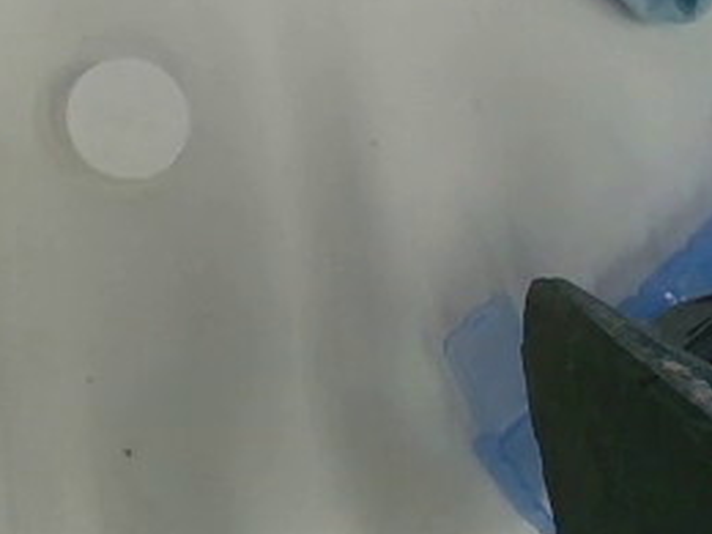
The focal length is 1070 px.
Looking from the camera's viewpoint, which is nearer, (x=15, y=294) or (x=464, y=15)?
(x=15, y=294)

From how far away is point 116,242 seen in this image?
32.6cm

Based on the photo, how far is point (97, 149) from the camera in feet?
1.07

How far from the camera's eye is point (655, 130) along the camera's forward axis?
0.40 m

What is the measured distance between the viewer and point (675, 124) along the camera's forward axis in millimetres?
406

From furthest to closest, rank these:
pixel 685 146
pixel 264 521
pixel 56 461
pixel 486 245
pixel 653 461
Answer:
pixel 685 146, pixel 486 245, pixel 264 521, pixel 56 461, pixel 653 461

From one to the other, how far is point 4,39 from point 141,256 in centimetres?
8.0

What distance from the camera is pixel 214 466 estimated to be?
0.33 meters

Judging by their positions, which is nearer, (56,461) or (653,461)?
(653,461)

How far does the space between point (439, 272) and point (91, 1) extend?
145 millimetres

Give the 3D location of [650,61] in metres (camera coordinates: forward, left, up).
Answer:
(0.406, -0.109, 0.077)

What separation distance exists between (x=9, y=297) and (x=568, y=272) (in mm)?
189

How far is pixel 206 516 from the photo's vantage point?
1.072ft

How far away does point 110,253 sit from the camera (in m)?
0.33

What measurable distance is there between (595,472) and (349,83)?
254mm

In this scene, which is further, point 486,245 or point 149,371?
point 486,245

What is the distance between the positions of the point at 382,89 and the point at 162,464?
143 millimetres

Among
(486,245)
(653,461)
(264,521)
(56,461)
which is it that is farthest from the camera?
(486,245)

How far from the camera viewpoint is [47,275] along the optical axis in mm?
317

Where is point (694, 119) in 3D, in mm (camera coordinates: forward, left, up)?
(410, -126, 56)

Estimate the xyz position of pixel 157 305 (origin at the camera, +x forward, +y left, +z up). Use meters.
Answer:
(0.328, 0.061, -0.012)

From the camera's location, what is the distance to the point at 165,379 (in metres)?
0.33

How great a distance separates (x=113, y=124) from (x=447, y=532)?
0.550 feet
